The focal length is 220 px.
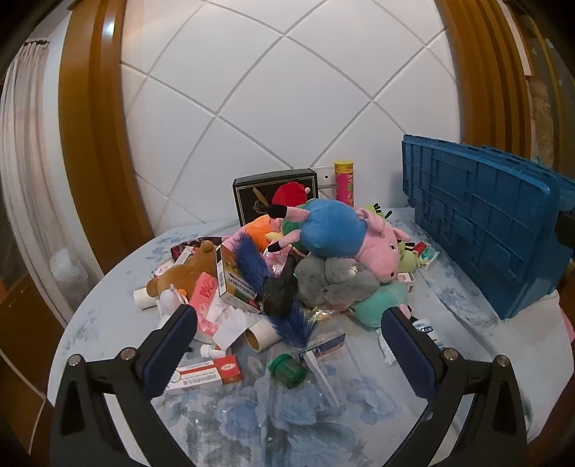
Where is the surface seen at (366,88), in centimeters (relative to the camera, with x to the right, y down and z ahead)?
(30.1, -58.6, 64.4)

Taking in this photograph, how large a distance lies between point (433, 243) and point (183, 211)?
99.1 centimetres

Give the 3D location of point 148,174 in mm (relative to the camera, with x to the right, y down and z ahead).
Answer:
(-632, -314, 833)

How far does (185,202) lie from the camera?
35.43 inches

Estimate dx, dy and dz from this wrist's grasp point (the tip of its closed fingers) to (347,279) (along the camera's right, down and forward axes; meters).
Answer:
(0.092, 0.020, 0.190)

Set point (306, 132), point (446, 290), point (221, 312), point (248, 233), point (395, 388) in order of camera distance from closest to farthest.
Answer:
point (395, 388)
point (221, 312)
point (446, 290)
point (248, 233)
point (306, 132)

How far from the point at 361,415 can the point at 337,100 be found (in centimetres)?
89.9

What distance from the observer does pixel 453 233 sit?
1.345 ft

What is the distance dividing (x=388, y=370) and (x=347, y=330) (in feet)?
0.359

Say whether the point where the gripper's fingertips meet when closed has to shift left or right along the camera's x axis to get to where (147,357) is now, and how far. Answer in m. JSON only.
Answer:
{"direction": "left", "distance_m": 0.052}

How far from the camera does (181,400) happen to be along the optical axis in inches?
10.25

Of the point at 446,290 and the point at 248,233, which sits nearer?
the point at 446,290

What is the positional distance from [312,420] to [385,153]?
2.886ft

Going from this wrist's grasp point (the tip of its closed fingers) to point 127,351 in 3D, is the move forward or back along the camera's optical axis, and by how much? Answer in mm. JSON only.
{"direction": "back", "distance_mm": 68}

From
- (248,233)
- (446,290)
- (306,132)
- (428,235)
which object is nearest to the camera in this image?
(446,290)

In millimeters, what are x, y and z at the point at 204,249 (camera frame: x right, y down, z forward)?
(-177, 15, 454)

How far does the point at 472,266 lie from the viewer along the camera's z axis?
1.198 feet

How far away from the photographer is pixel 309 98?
2.240 ft

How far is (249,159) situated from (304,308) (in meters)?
0.656

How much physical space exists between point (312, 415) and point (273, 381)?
85mm

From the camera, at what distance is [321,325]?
0.316 meters

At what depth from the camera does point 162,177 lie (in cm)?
84.1

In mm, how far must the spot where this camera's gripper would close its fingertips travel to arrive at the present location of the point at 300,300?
224

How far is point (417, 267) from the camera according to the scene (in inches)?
18.75

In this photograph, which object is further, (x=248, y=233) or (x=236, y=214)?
(x=236, y=214)

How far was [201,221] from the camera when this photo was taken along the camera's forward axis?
3.087 ft

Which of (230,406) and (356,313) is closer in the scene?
(230,406)
